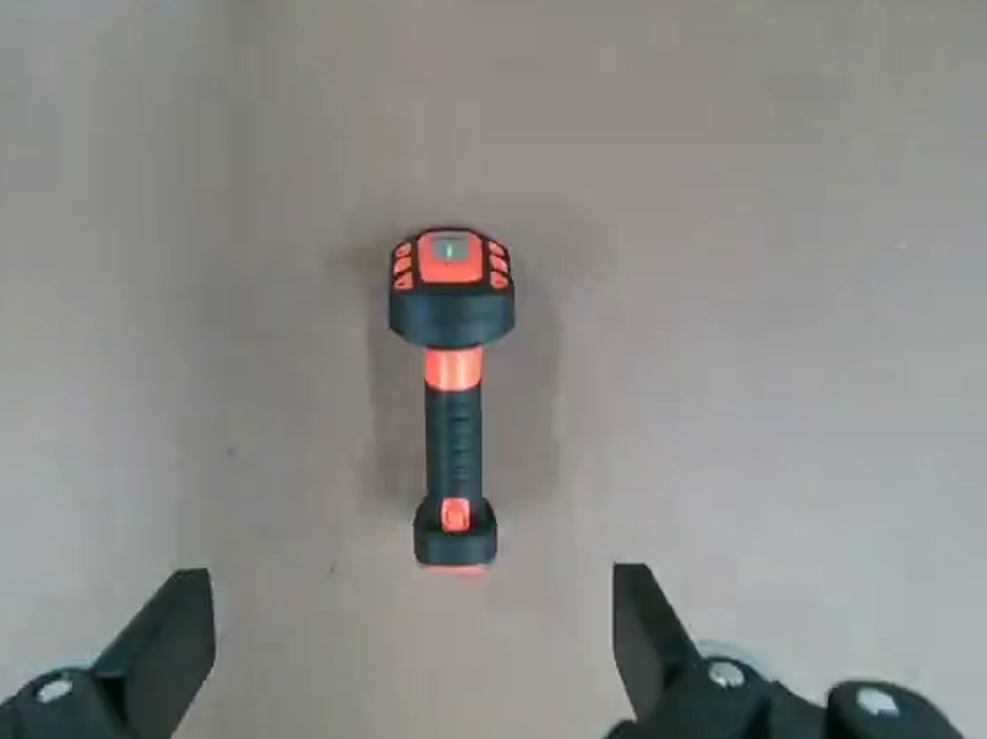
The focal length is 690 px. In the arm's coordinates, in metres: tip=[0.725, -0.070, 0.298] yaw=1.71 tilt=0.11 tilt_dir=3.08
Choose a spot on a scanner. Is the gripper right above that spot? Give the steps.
Scanner: pixel (451, 390)
Where the gripper would land: (433, 425)
Offset right in the image ≈ 0.010 m
Offset up in the image ≈ 0.020 m
Image right, in the arm's axes = (cos(yaw), sin(yaw)) = (cos(1.71), sin(1.71)) = (-0.139, 0.990)
Image up, in the arm's axes = (-sin(yaw), cos(yaw)) = (-0.990, -0.139)
Move = offset right × image right + offset up × image up = 0.010 × (-0.139, 0.990) + 0.020 × (-0.990, -0.139) = (-0.021, 0.007) m
Target = tip + move = (0.725, -0.070) + (-0.021, 0.007) = (0.704, -0.063) m
Distance to move = √((-0.021)² + 0.007²) = 0.022 m
Lined up (within 0.02 m)? 0.022 ≥ 0.02, so no
